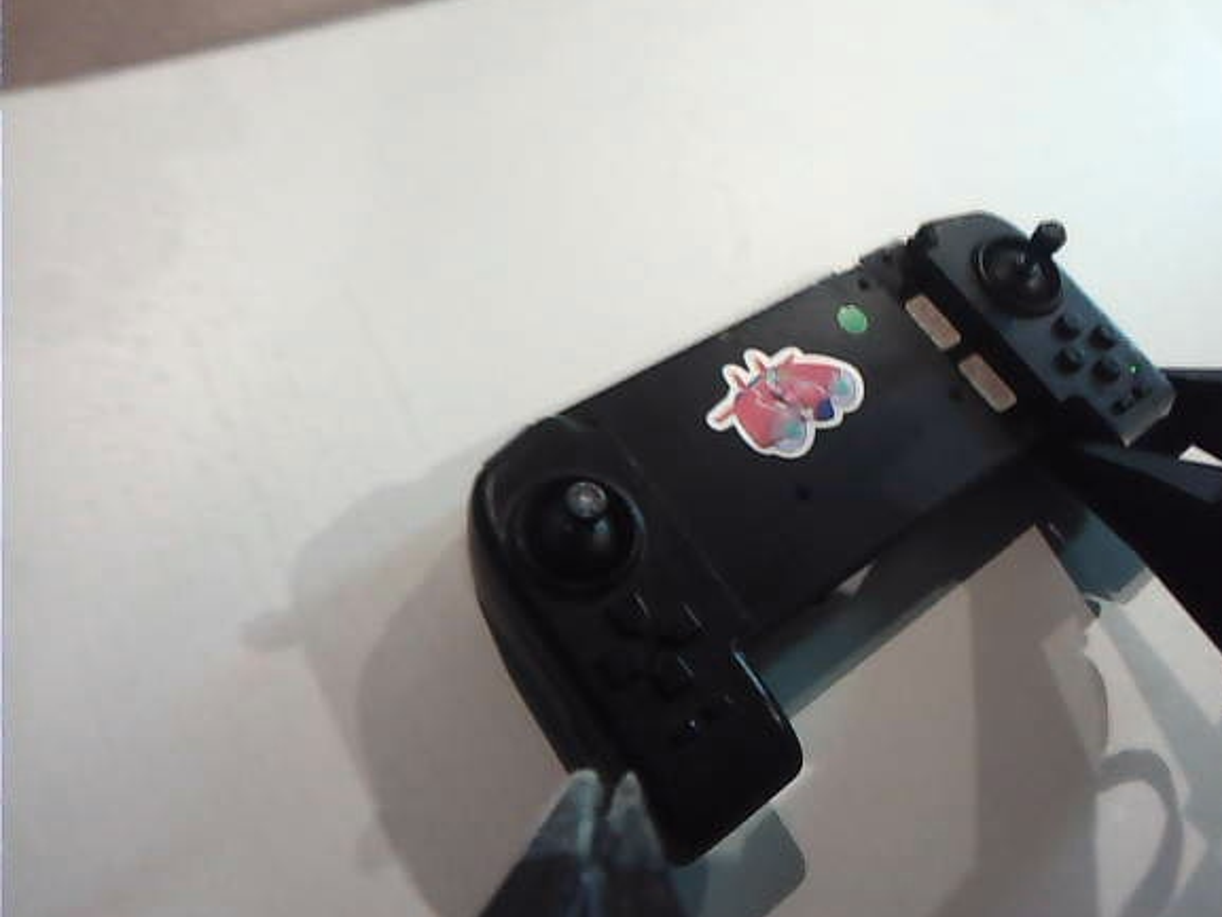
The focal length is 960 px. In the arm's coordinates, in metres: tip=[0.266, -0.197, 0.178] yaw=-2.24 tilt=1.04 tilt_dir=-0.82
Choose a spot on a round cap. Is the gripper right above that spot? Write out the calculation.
Round cap: pixel (579, 526)
Where the gripper would land: (486, 906)
Offset right in the picture ~ 0.008 m
Offset up in the picture ~ 0.077 m
Picture right, in the arm's axes = (cos(yaw), sin(yaw)) = (cos(-2.24), sin(-2.24)) = (-0.620, -0.784)
Picture up, in the arm's axes = (-sin(yaw), cos(yaw)) = (0.784, -0.620)
Move = offset right * picture right + offset up * picture up = 0.008 * (-0.620, -0.784) + 0.077 * (0.784, -0.620) = (0.055, -0.054) m
Goal = tip + move = (0.266, -0.197) + (0.055, -0.054) = (0.321, -0.251) m
Distance to move = sqrt(0.055**2 + (-0.054)**2) = 0.077 m
Lined up (within 0.02 m)? 0.077 >= 0.02, so no
